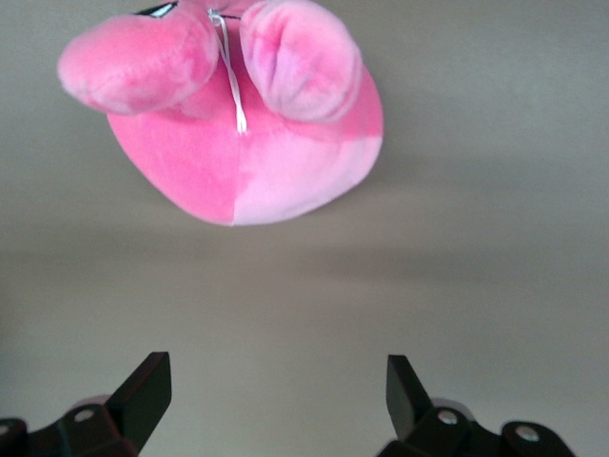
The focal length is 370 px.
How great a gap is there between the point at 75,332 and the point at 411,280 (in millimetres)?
361

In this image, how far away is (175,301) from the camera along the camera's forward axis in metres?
0.381

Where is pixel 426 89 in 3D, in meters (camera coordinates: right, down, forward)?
(0.104, -0.121, 0.317)

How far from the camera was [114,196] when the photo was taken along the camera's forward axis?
1.124 feet

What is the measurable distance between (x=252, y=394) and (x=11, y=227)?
0.303m

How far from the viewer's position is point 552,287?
0.386m

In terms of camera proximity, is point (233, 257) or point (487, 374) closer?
point (233, 257)

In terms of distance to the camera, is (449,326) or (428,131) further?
(449,326)

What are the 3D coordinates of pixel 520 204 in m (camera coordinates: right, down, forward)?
(0.207, -0.025, 0.354)

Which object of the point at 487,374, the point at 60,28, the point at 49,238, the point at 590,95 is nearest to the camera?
the point at 60,28

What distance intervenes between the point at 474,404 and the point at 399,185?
11.43 inches

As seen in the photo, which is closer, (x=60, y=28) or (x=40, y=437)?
(x=40, y=437)

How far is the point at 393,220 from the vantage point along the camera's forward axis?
14.03 inches

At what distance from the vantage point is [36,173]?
1.095 feet

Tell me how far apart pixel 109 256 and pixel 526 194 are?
0.411 metres

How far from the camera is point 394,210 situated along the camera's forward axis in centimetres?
35.3

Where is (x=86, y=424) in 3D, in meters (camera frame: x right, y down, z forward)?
(-0.062, 0.054, 0.102)

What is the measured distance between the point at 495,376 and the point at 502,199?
214mm

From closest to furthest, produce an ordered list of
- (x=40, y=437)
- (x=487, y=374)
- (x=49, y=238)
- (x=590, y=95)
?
1. (x=40, y=437)
2. (x=590, y=95)
3. (x=49, y=238)
4. (x=487, y=374)

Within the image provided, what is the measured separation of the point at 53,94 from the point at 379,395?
1.468 ft

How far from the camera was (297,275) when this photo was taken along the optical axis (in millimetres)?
374

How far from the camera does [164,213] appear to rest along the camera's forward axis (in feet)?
1.146

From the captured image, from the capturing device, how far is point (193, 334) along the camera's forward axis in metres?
0.395
